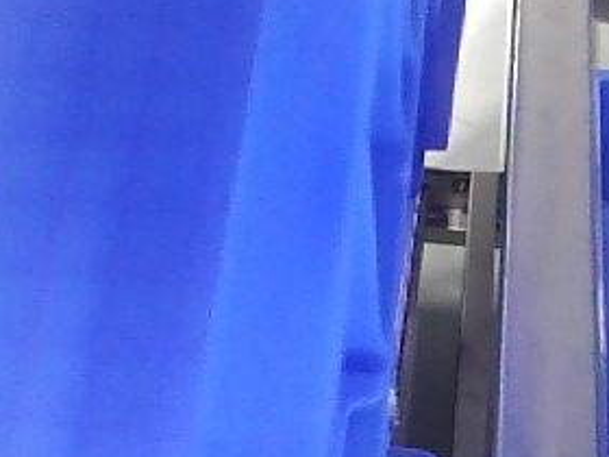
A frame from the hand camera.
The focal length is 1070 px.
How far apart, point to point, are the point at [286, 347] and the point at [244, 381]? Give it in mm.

about 8 mm

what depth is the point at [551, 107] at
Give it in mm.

about 526 mm

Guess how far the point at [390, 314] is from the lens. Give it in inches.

about 10.3 in

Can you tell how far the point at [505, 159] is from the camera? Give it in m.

about 0.507 m

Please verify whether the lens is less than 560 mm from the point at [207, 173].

yes

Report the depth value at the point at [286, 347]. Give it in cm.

about 13.3 cm

